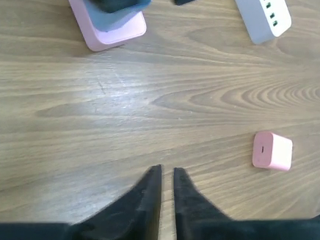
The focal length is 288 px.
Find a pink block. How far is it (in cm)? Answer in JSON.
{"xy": [272, 150], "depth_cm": 32.6}
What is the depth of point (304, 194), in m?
0.42
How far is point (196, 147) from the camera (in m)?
0.29
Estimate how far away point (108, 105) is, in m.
0.23
